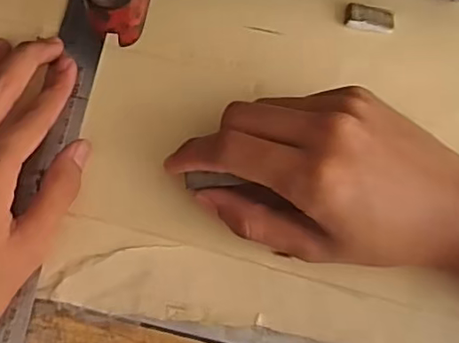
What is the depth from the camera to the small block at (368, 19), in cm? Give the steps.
Edges: (344, 14), (394, 22)
Real span across the view ≈ 2.9 cm
Apparent span = √((394 − 344)² + (22 − 14)²) = 51 px
Focal length ≈ 570 px
Distance from the camera = focal length × real span / apparent span = 570 × 2.9 / 51 = 32.4 cm
